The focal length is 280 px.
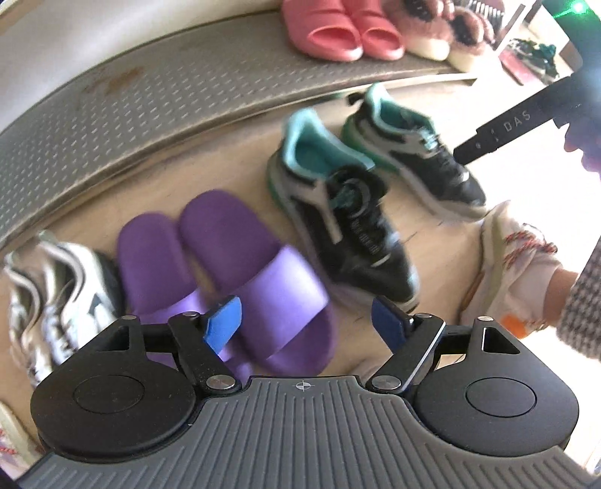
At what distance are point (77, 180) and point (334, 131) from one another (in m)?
0.374

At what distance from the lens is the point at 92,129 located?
12.31 inches

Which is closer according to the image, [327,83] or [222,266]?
[222,266]

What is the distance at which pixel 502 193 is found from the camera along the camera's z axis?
40.6 centimetres

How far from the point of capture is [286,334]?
0.827ft

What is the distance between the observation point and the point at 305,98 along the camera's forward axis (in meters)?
0.377

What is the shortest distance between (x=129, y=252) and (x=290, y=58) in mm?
387

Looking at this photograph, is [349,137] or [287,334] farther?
[349,137]

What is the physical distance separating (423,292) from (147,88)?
50.1 centimetres

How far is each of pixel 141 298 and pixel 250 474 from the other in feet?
0.901

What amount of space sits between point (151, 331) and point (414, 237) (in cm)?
32.1

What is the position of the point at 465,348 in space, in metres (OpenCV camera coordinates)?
(0.056, 0.039, 0.084)

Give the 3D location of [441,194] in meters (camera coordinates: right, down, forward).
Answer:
(0.170, -0.056, 0.329)

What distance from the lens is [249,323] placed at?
0.250m

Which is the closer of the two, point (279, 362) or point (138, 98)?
point (279, 362)

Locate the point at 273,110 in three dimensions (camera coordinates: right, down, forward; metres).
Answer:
(-0.050, -0.188, 0.383)

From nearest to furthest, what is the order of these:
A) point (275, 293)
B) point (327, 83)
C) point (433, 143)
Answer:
1. point (275, 293)
2. point (433, 143)
3. point (327, 83)

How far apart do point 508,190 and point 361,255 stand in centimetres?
35.4

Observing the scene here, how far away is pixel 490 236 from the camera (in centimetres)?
35.1

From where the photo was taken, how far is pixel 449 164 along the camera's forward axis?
315 millimetres

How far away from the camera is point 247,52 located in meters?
0.403

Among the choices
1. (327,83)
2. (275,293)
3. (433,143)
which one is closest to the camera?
(275,293)

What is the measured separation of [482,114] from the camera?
0.483 m
